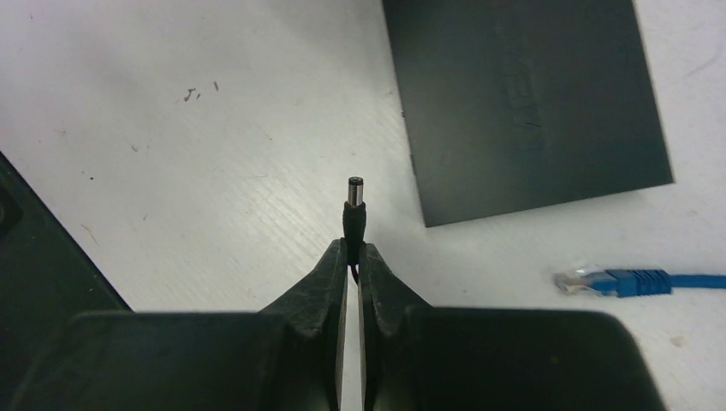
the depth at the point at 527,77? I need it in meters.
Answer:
Close to 0.153 m.
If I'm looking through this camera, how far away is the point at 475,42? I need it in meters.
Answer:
0.157 m.
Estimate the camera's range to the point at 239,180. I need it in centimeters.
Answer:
Roughly 19.7 cm from the viewpoint.
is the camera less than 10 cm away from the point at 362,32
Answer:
no
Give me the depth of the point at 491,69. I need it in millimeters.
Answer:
Depth: 155 mm.
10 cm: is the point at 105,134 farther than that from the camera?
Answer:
yes
